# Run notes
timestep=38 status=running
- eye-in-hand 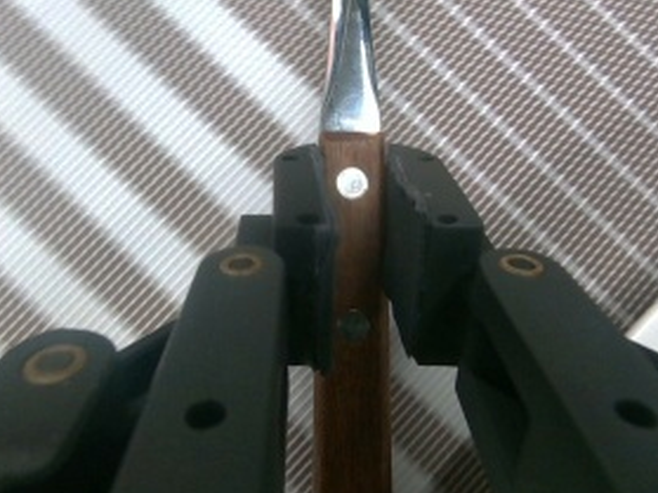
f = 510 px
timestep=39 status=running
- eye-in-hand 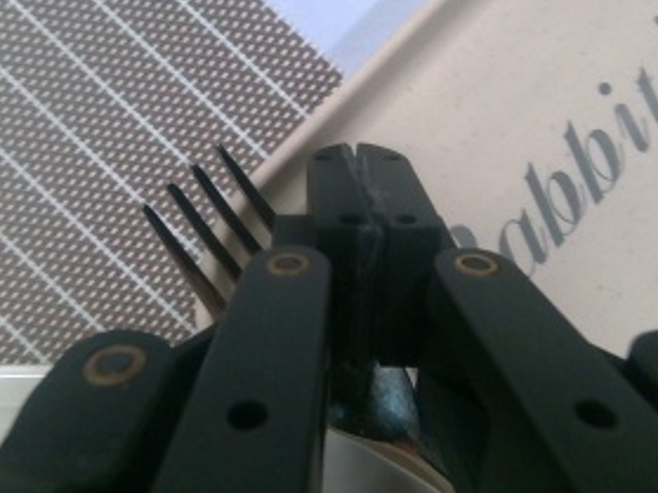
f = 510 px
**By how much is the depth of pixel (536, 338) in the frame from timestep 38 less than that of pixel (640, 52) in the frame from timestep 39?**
2.0 inches

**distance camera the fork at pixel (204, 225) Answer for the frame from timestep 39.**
Approx. 4.4 inches

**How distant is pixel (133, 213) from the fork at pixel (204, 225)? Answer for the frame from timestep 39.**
Approx. 0.6 inches

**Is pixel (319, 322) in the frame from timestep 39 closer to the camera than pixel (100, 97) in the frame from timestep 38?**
Yes

